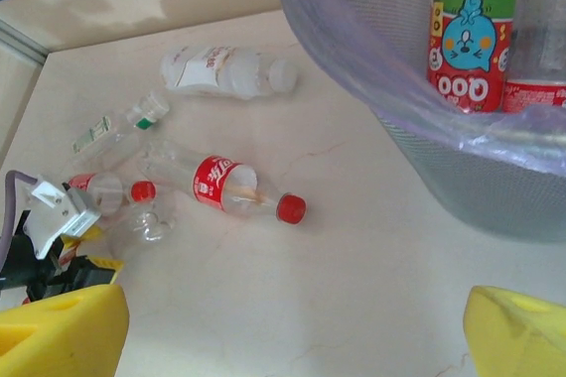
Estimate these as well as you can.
**Question:** Please give the horizontal and the vertical move that line up the jaws with the multicoloured-label bottle at x=471, y=27. (in cm) Use signs: + is right and down.
**Answer:** [12.9, -3.5]

**Question:** How far is the whitish-label bottle at x=223, y=71 displaced sideways from the gripper fingers? (in cm) Positive means right.
**Answer:** -9.0

**Question:** Lateral shift needed to align the end effector with the red-label bottle at x=228, y=188? (in cm) Count right as positive.
**Answer:** -7.2

**Question:** What's the distance to the multicoloured-label bottle at x=471, y=27 from the camera position? (in cm)
**Answer:** 28.5

**Question:** How far should the end effector advance along its axis to be level with the red-label bottle at x=228, y=188? (in cm)
**Answer:** 30.2

**Question:** how far forward must the claw go to be level with the whitish-label bottle at x=223, y=71
(in cm)
**Answer:** 42.4

